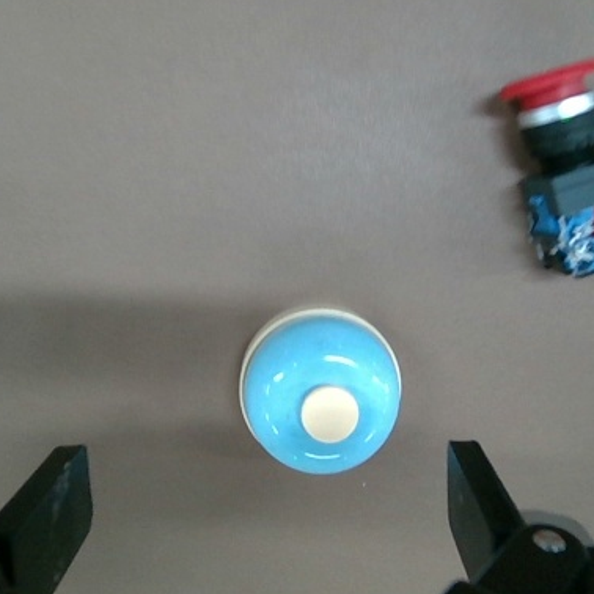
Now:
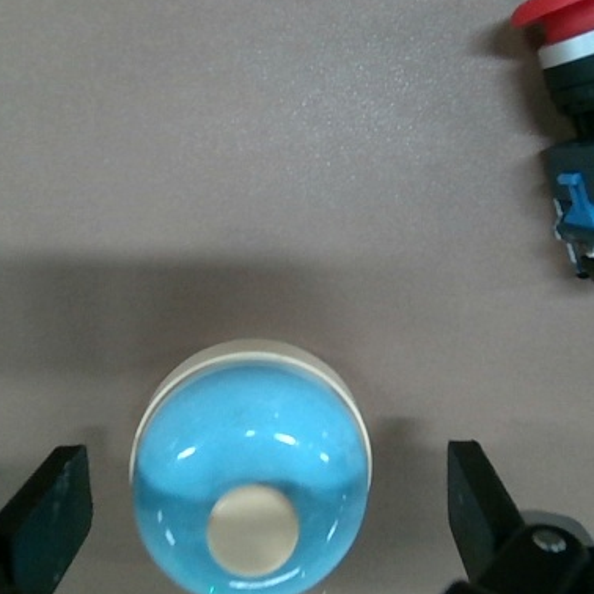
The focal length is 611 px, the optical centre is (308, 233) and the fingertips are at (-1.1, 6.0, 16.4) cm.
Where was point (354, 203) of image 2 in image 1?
[391, 213]
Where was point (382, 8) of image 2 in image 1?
[414, 82]
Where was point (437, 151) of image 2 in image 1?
[449, 179]
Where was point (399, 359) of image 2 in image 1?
[420, 320]
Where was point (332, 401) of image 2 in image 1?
[375, 342]
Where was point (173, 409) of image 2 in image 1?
[270, 346]
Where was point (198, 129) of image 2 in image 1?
[289, 160]
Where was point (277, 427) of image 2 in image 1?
[342, 353]
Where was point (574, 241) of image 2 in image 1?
[541, 242]
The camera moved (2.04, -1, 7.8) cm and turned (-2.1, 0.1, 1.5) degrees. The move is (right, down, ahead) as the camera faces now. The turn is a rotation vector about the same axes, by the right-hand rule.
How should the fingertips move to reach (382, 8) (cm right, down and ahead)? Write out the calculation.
Same point in image 1: (414, 82)
Lens distortion: small
Without the rotation = (414, 82) rotated by (2.1, -0.1, -1.5) degrees = (410, 55)
Shift in y = 55 - 8 = 47 px
Pixels from centre = 55 - 233 = -178 px
Depth = (focal length · move down - pixels from centre · move ahead) / shift = (611 · (-1) - (-178) · 7.8) / 47 = (-611 - (-1388.4)) / 47 = 777.4 / 47 = 16.5 cm
Right of the camera = (x - centre x) · depth / focal length = (382 - 308) · 16.5 / 611 = 2.0 cm
Down from the camera = (y - centre y) · depth / focal length = (8 - 233) · 16.5 / 611 = -6.1 cm
Offset = (right, down, depth) - fingertips = (2.0, -6.1, 16.5) - (-1.1, 6.0, 16.4) = (3.1, -12.1, 0.1) cm
Between the fingers? no
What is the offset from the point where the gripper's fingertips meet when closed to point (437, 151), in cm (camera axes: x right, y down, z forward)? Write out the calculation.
Same point in image 1: (449, 179)
Lens distortion: small
Without the rotation = (449, 179) rotated by (2.1, -0.1, -1.5) degrees = (447, 153)
Shift in x = 447 - 437 = 10 px
Pixels from centre = 447 - 308 = 139 px
Depth = (focal length · move right - pixels from centre · move ahead) / shift = (611 · 2.04 - 139 · 7.8) / 10 = (1246.44 - 1084.2) / 10 = 162.24 / 10 = 16.2 cm
Right of the camera = (x - centre x) · depth / focal length = (437 - 308) · 16.2 / 611 = 3.4 cm
Down from the camera = (y - centre y) · depth / focal length = (151 - 233) · 16.2 / 611 = -2.2 cm
Offset = (right, down, depth) - fingertips = (3.4, -2.2, 16.2) - (-1.1, 6.0, 16.4) = (4.5, -8.2, -0.2) cm
Between the fingers? no
